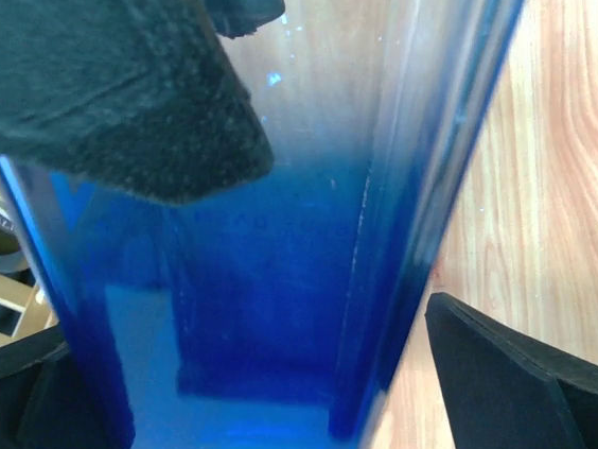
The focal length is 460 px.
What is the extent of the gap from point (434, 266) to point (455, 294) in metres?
0.022

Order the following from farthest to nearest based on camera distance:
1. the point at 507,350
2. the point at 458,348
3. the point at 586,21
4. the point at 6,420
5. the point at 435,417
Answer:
the point at 435,417, the point at 586,21, the point at 458,348, the point at 507,350, the point at 6,420

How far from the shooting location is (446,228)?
0.897 feet

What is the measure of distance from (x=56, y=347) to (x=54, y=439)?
0.017m

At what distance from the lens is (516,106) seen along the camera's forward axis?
0.246m

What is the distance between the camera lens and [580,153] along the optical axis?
23.4 cm

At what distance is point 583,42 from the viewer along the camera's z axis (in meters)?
0.225

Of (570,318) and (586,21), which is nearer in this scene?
(586,21)

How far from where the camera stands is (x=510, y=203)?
25.5 cm

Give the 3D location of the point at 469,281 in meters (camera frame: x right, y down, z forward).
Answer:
(0.102, 0.035, 0.275)

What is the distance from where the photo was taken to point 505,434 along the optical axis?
0.093 meters

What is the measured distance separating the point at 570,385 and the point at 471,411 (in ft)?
0.139

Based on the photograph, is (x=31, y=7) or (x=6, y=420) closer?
(x=31, y=7)

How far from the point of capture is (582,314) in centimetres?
24.6

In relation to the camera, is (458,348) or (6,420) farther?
(458,348)

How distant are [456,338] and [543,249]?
15.9 cm

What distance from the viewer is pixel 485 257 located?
0.268m

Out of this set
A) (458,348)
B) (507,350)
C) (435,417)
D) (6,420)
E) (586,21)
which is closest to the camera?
(6,420)

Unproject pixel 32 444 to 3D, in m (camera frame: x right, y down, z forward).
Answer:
(-0.046, 0.038, 0.076)

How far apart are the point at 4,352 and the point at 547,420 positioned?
10.0 centimetres

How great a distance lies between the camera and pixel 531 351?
0.304 ft

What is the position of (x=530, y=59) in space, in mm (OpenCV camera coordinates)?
(120, -85, 238)

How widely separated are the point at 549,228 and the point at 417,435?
6.56 inches
